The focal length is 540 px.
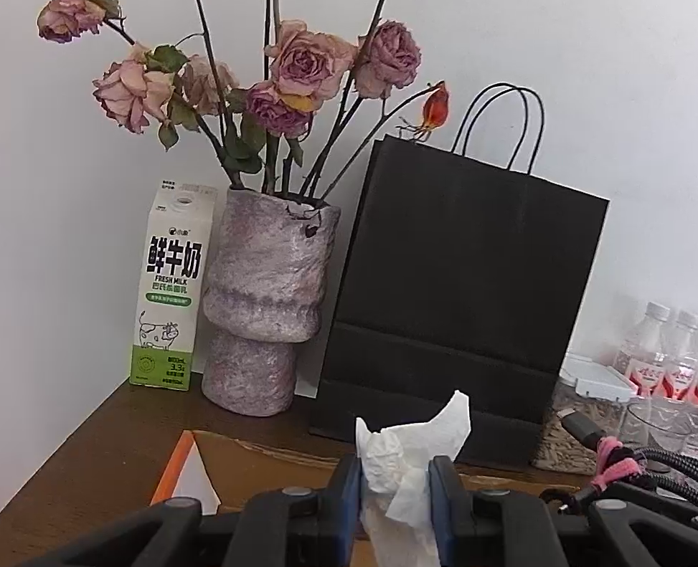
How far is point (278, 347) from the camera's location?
0.575m

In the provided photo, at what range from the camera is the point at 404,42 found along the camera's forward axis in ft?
1.466

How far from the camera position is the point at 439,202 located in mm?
546

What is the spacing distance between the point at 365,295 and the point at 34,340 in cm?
50.3

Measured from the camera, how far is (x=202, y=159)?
0.640 m

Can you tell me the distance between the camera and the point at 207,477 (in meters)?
0.388

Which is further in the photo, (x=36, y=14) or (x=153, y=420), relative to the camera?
(x=36, y=14)

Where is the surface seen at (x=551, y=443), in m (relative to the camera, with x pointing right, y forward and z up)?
(0.238, 0.581, -0.187)

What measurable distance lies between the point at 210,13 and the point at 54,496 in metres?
0.566

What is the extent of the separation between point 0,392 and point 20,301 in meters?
0.162

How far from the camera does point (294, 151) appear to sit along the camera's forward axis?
19.45 inches

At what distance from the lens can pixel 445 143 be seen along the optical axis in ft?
2.015

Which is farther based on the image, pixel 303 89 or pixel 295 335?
pixel 295 335

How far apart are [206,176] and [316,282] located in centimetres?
20.9

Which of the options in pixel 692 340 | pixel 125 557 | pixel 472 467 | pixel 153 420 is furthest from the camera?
pixel 692 340

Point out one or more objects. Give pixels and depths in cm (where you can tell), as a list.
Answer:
- milk carton [172,294]: 57.1 cm
- black paper bag [459,315]: 55.6 cm
- cable [674,473]
- crumpled white tissue [416,502]
- open cardboard box [258,466]: 38.8 cm

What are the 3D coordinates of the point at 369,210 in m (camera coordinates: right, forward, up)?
(0.020, 0.543, 0.075)

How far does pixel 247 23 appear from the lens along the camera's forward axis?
60.6 cm
